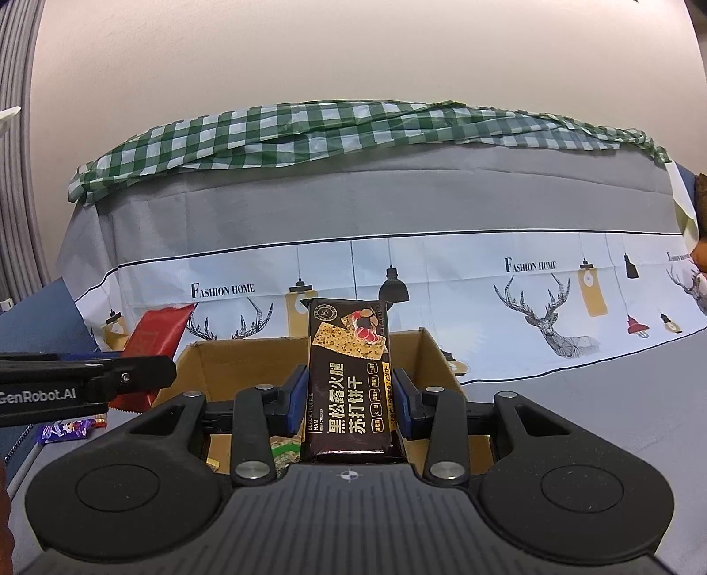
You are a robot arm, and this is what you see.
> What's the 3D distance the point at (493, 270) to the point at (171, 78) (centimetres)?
88.9
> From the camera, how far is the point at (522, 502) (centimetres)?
4.3
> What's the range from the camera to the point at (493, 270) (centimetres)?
60.4
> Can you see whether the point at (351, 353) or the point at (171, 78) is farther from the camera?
point at (171, 78)
